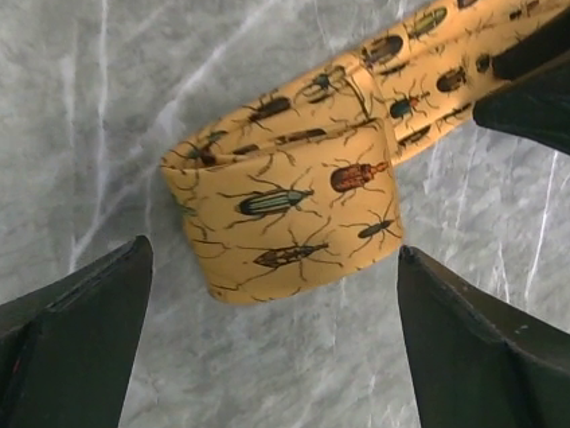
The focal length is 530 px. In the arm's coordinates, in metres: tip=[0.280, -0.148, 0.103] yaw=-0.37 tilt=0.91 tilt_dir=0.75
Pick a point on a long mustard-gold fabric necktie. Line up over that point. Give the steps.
Long mustard-gold fabric necktie: pixel (282, 186)
Spot straight below the gripper: (212, 230)
Offset right in the picture ≈ 0.020 m
Offset up in the picture ≈ 0.016 m
Picture right, in the arm's axes = (cos(yaw), sin(yaw)) = (cos(-0.37), sin(-0.37)) = (0.932, -0.362)
Picture up, in the arm's axes = (-sin(yaw), cos(yaw)) = (0.362, 0.932)
Move = offset right · picture right + offset up · picture up = 0.020 · (0.932, -0.362) + 0.016 · (0.362, 0.932) = (0.024, 0.008) m
Target = tip + move = (0.280, -0.148) + (0.024, 0.008) = (0.304, -0.140) m
Distance to move = √(0.024² + 0.008²) = 0.025 m
Lined up before moving (within 0.02 m)? 0.025 ≥ 0.02, so no
